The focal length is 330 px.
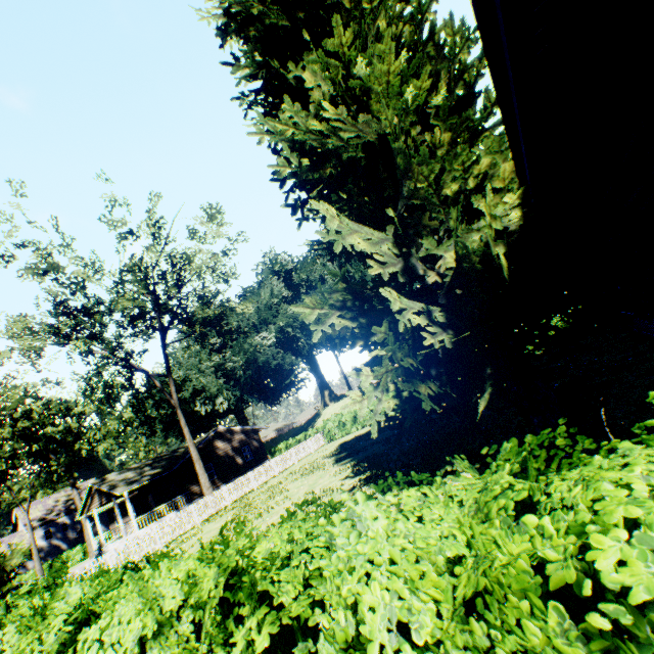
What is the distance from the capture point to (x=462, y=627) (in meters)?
1.25

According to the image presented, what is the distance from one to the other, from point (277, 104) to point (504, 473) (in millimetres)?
11754

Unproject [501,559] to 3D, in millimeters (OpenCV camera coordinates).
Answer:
(641, 855, 1203)

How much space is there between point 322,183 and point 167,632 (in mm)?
9661

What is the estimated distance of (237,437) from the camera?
122 ft

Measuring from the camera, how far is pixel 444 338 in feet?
22.3

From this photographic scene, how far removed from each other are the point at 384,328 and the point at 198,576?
4776 millimetres

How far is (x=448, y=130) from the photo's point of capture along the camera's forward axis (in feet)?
23.8

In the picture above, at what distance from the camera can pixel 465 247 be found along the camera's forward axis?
5.50 metres

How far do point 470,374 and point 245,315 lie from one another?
4853 cm

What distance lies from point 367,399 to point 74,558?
2120 inches

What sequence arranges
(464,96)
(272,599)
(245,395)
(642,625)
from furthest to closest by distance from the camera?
(245,395), (464,96), (272,599), (642,625)

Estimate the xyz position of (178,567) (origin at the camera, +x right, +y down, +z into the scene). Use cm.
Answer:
(-153, 247, 336)

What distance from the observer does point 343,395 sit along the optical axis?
205 feet

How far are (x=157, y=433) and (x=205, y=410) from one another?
906 cm

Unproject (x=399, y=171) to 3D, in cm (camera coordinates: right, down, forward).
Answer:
(135, -292, 612)

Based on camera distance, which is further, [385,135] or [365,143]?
[365,143]

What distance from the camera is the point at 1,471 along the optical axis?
40.5 metres

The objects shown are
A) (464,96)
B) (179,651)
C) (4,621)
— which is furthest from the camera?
(464,96)

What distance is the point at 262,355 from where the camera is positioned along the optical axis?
42.6m

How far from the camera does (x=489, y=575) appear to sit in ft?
3.93

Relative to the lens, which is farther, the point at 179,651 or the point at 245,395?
the point at 245,395

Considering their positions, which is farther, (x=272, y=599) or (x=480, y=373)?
(x=480, y=373)
